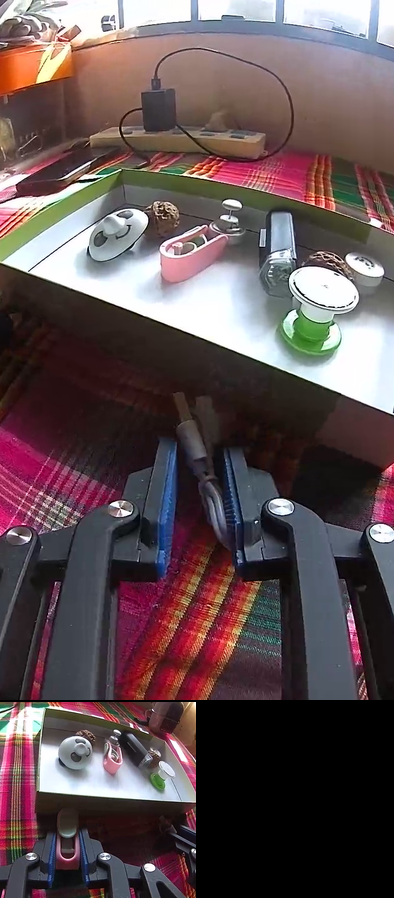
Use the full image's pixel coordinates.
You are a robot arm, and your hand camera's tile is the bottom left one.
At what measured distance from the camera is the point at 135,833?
161 millimetres

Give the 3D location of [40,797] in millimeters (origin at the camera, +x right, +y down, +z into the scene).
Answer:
(-42, -1, 102)

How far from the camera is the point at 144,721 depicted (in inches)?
14.90

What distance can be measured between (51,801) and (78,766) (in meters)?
0.068

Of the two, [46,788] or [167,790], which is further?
[167,790]

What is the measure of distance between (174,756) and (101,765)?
161mm

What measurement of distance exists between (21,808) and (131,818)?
0.395 feet

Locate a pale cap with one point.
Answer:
[68, 825]

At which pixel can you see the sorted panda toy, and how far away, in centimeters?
[75, 753], 16.0 centimeters

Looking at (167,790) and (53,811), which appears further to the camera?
(167,790)

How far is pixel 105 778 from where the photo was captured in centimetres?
18.4

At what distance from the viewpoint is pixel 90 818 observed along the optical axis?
0.146 metres

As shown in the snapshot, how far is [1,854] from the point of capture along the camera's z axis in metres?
0.095

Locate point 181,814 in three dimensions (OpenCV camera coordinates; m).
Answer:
(0.142, 0.025, 0.216)

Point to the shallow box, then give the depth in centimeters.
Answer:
(114, 804), 13.3 centimeters

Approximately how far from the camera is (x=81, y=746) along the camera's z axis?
15.7cm

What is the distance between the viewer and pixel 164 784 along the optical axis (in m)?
0.228

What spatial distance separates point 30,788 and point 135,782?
141 mm

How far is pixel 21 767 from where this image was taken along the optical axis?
144 millimetres

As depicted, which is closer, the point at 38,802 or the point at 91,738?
the point at 38,802
